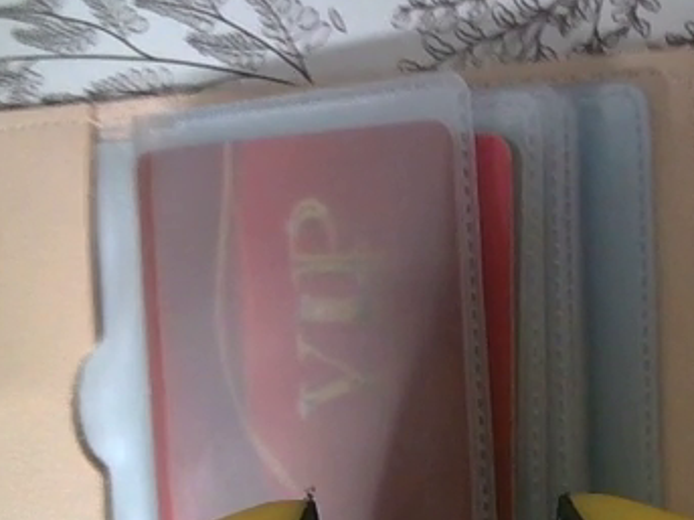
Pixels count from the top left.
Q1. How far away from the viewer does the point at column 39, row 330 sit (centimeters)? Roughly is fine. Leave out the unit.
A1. 15

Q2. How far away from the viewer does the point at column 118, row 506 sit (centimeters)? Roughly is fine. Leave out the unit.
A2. 15

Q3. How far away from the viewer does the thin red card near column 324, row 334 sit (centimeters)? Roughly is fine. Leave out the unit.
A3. 11

